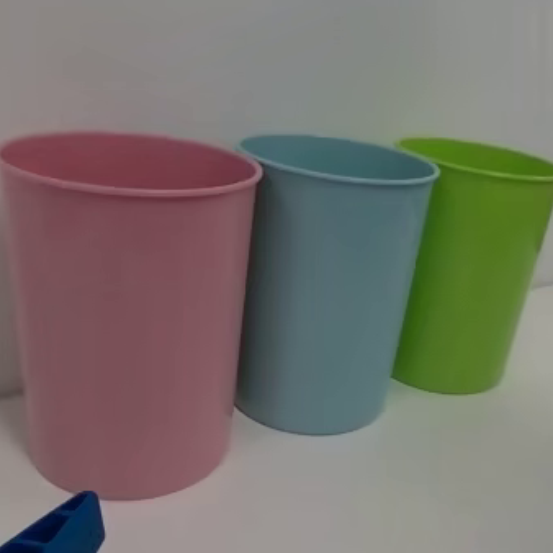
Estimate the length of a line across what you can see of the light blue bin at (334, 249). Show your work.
Real size ≈ 26.6 cm
Edge pixels: (335, 433), (339, 140)
Size in the image = √((339 - 335)² + (433 - 140)²) = 293 px
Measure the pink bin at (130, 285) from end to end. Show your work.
Real size ≈ 26.4 cm
Edge pixels: (104, 495), (130, 136)
Size in the image = √((130 - 104)² + (495 - 136)²) = 360 px
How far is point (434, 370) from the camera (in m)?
0.638
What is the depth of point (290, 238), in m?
0.477
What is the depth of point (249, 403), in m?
0.559
